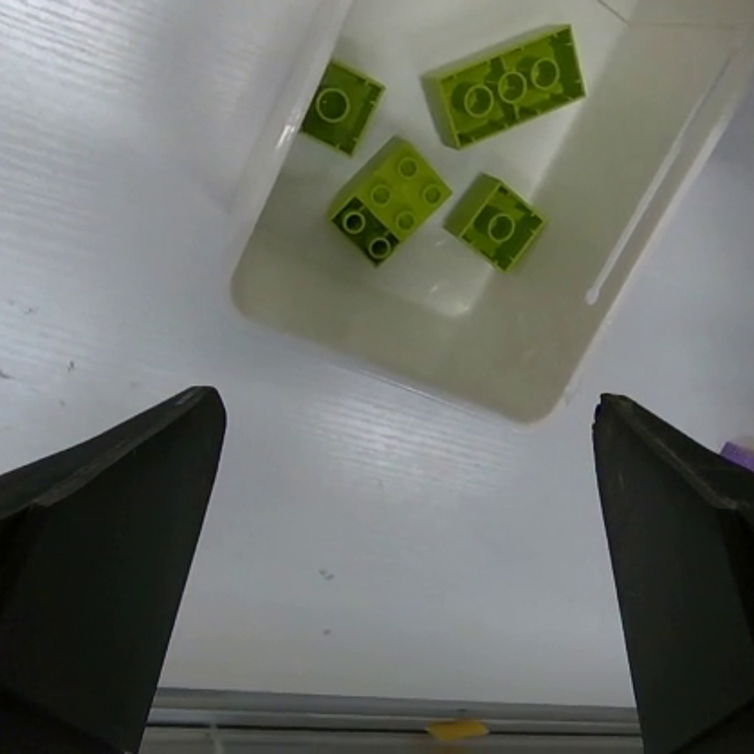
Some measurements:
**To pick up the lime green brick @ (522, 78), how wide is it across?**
3 centimeters

